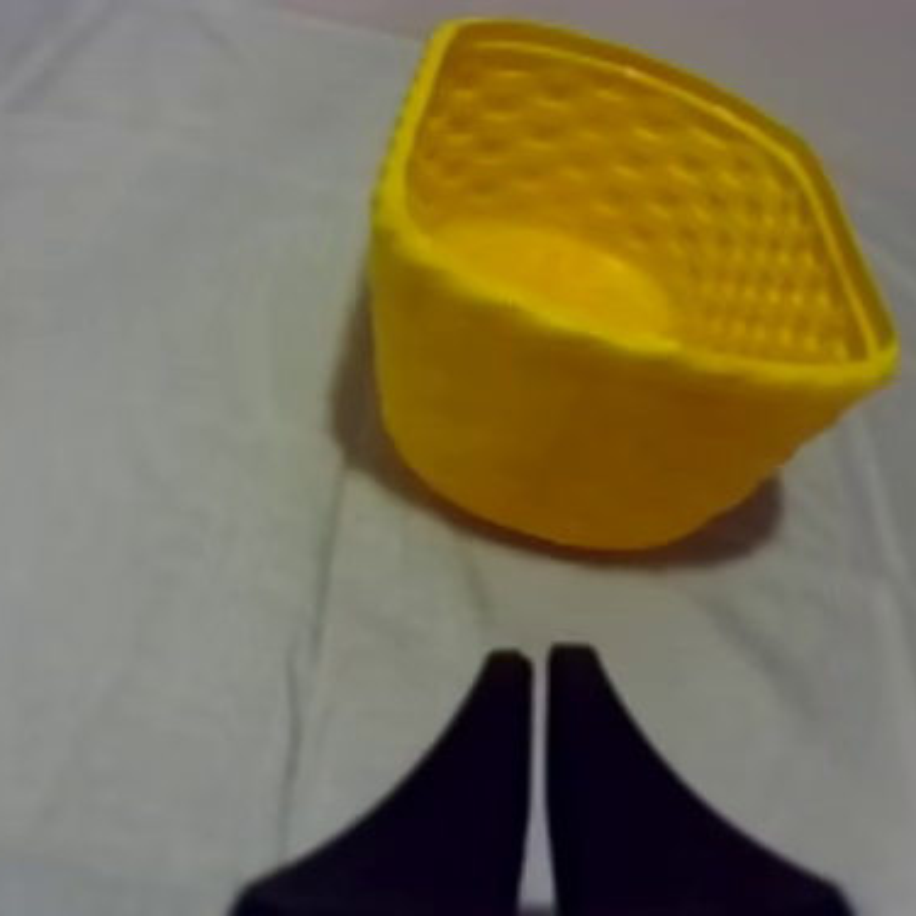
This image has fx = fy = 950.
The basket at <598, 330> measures 15.4 centimeters across.
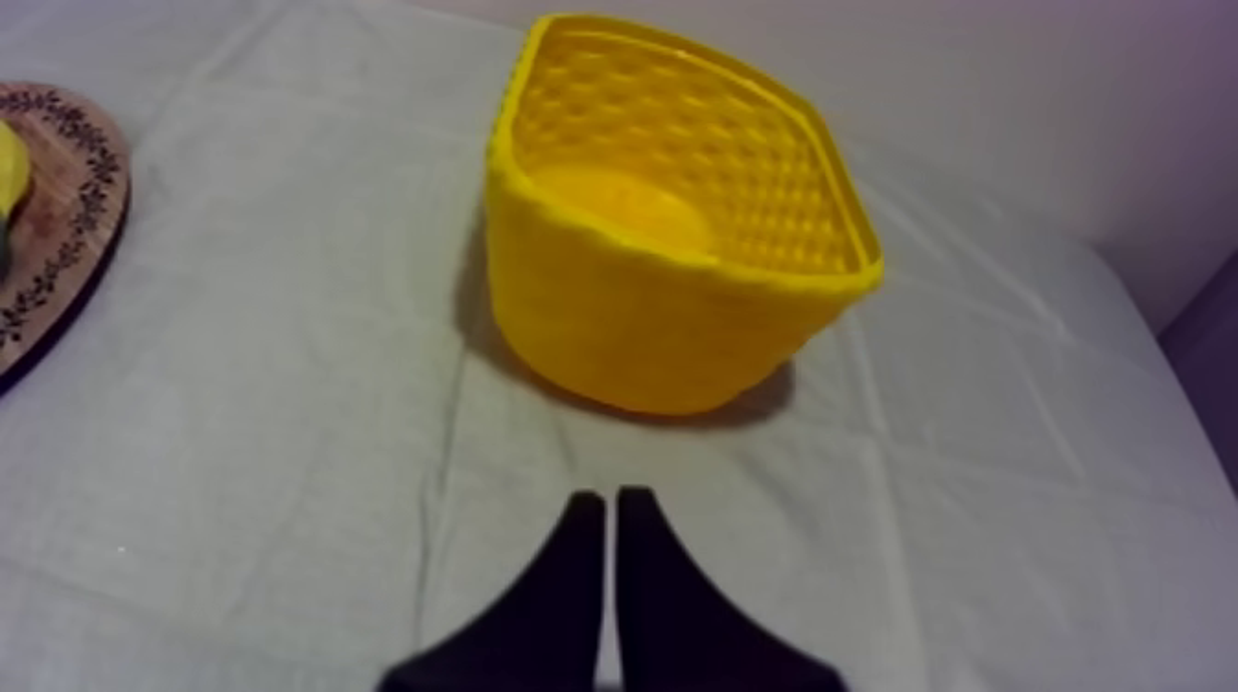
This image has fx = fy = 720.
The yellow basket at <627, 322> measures 15.2 centimeters across.
